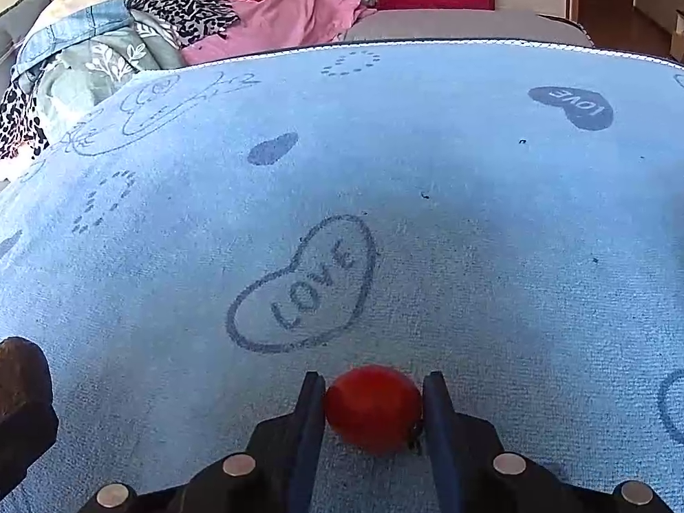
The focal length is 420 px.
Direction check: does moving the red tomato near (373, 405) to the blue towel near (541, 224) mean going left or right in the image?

Right

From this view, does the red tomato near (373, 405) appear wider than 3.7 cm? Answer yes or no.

No

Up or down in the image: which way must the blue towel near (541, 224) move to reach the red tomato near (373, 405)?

Down

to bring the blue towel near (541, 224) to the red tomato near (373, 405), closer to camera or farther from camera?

Closer

